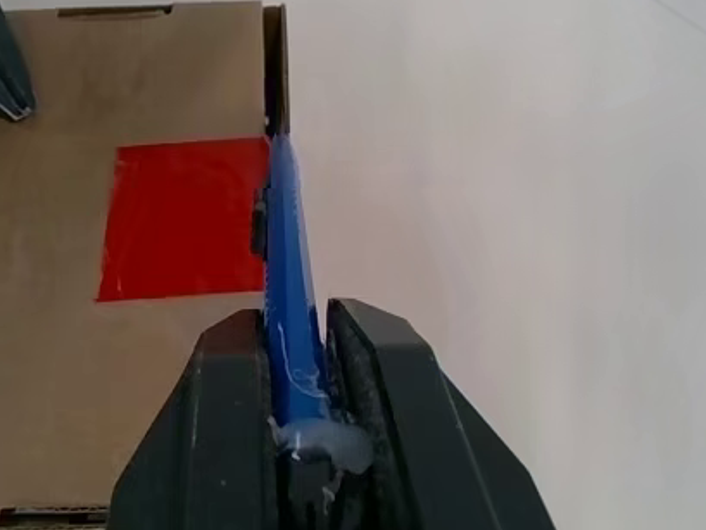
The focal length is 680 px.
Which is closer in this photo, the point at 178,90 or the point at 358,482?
the point at 358,482

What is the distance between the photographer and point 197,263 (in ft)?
0.486

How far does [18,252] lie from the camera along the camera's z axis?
0.481 feet

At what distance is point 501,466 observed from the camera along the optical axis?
2.60 inches

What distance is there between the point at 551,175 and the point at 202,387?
0.696 ft

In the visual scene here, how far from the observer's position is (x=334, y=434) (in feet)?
0.223

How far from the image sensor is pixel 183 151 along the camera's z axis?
16.1 centimetres

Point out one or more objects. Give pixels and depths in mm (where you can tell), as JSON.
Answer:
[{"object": "blue cutter", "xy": [290, 263]}, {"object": "red tape", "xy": [182, 220], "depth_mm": 153}]

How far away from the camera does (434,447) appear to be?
0.065m

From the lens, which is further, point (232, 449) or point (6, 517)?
point (6, 517)

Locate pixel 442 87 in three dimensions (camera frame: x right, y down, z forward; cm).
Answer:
(3.4, -6.8, 26.9)

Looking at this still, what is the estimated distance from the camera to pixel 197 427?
0.209ft

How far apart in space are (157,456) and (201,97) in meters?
0.123

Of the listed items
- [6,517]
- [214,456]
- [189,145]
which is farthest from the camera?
[189,145]

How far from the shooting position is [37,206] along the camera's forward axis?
152 millimetres

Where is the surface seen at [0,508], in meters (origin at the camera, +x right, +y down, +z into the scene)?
(-0.067, 0.046, 0.121)

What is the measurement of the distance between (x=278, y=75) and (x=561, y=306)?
0.397 feet
